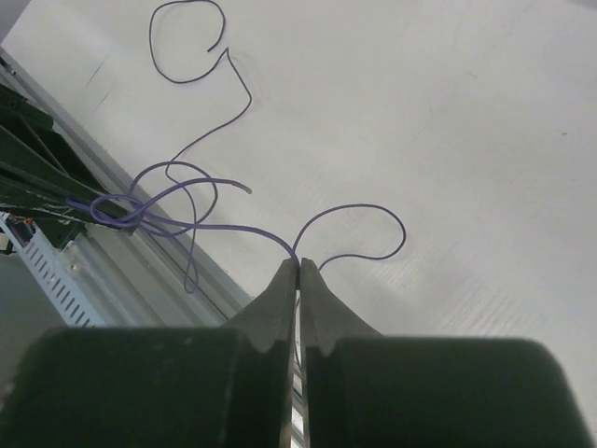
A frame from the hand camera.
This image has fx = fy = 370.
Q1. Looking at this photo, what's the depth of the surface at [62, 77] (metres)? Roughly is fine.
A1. approximately 0.48 metres

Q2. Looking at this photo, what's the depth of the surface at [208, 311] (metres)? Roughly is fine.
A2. approximately 0.34 metres

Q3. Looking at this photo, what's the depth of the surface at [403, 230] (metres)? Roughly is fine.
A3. approximately 0.30 metres

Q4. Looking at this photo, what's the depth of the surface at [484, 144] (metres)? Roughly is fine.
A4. approximately 0.29 metres

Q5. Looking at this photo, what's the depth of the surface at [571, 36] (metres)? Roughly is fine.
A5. approximately 0.28 metres

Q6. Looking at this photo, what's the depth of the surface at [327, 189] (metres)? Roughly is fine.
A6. approximately 0.32 metres

